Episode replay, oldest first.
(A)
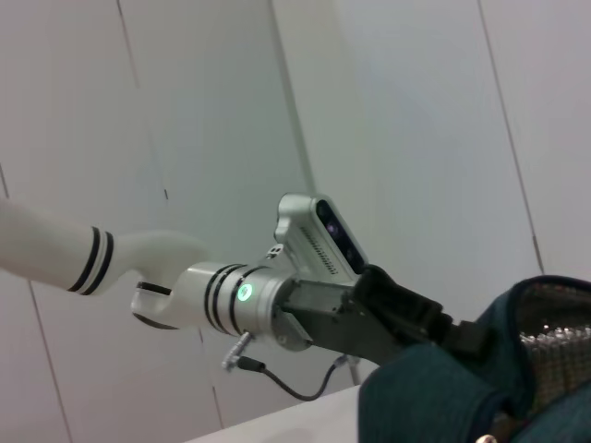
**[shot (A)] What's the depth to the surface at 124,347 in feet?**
About 4.7 ft from the camera.

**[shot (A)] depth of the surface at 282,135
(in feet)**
4.7 ft from the camera.

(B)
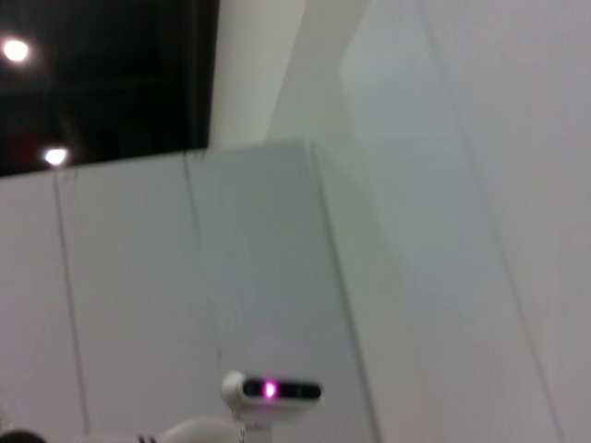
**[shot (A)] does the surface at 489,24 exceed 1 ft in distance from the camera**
Yes.

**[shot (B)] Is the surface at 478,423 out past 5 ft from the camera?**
No.

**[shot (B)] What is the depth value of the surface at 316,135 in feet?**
Close to 5.0 ft.

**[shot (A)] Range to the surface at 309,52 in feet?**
About 4.0 ft from the camera.

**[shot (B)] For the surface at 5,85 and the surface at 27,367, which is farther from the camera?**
The surface at 5,85.

